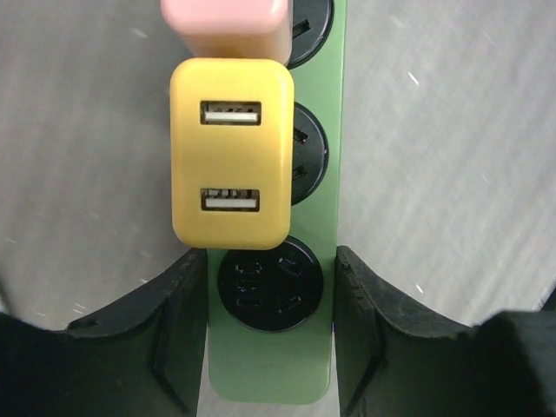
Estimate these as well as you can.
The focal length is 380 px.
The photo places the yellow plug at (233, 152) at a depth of 8.2 cm.
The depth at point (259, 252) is 13.3 cm.
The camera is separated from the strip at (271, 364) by 14.2 cm.
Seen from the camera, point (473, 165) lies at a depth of 16.2 cm.
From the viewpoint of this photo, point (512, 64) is 15.5 cm away.
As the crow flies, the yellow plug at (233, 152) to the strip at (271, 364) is 9.3 cm.
